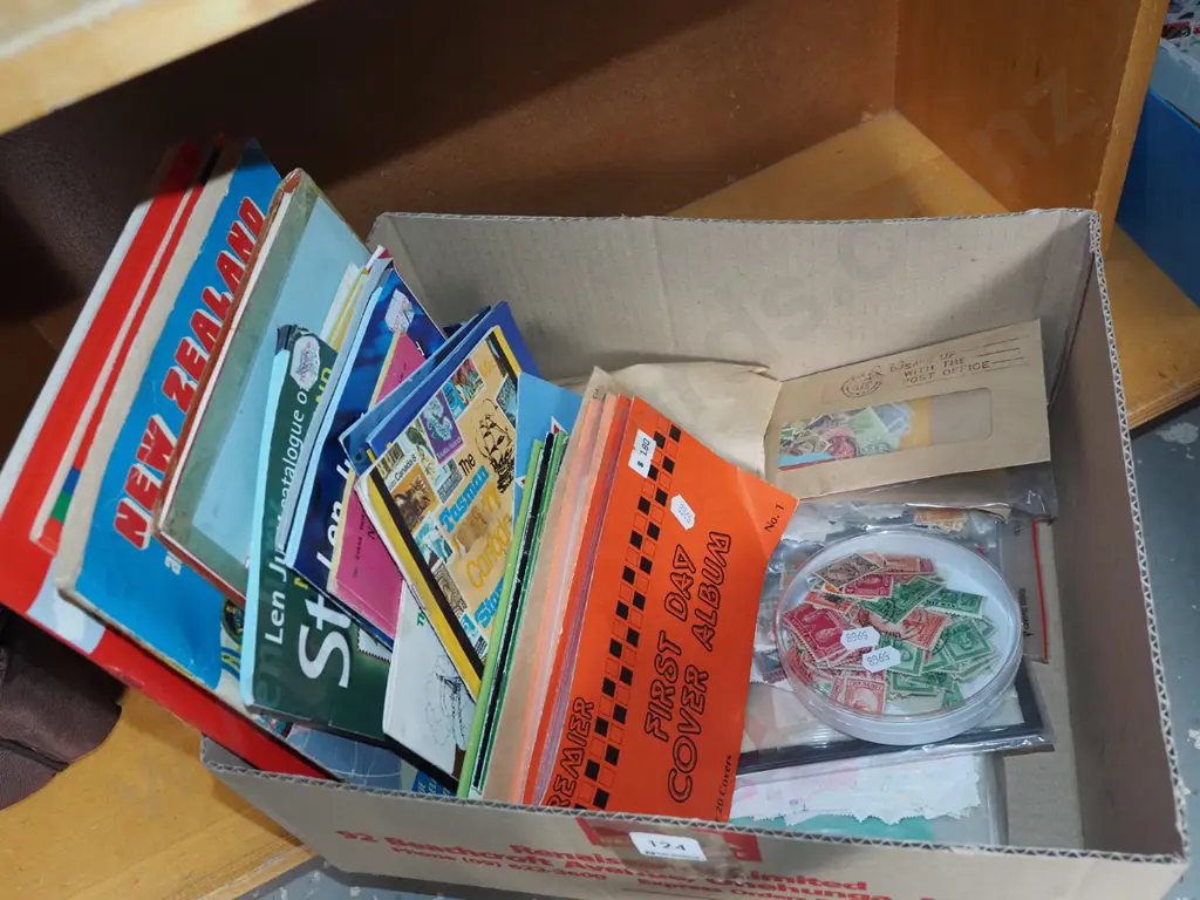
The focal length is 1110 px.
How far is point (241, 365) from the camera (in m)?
0.588
